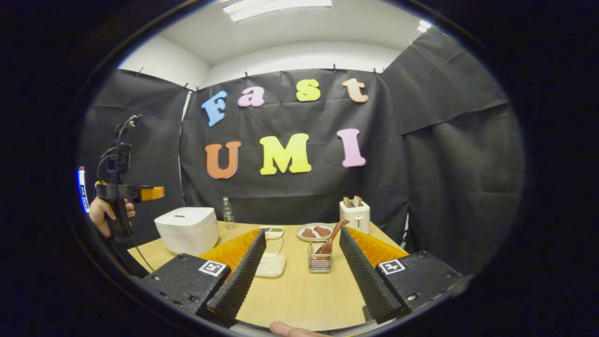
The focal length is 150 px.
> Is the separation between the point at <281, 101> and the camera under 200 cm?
Yes
